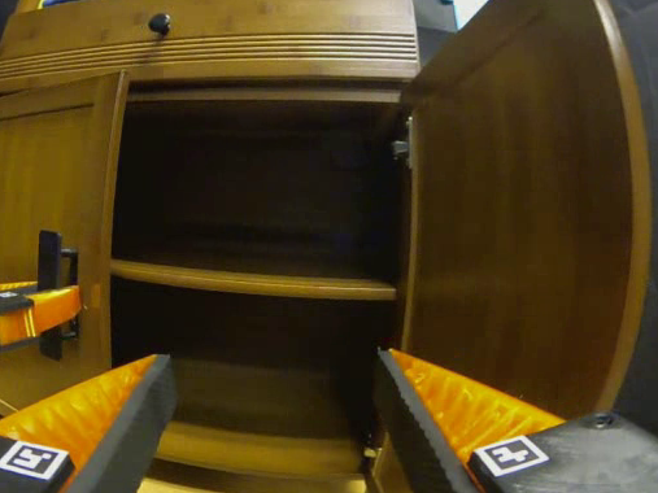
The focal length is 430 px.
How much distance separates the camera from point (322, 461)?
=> 49.6 cm
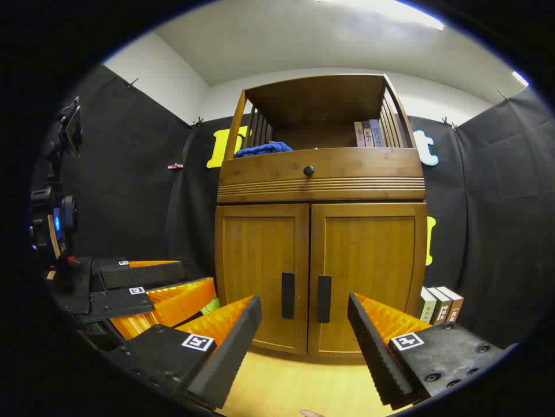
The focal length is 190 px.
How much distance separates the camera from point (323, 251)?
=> 40.5 cm
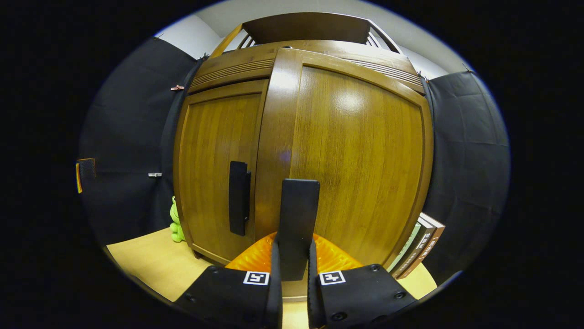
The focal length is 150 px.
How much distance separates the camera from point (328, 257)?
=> 8.5 cm
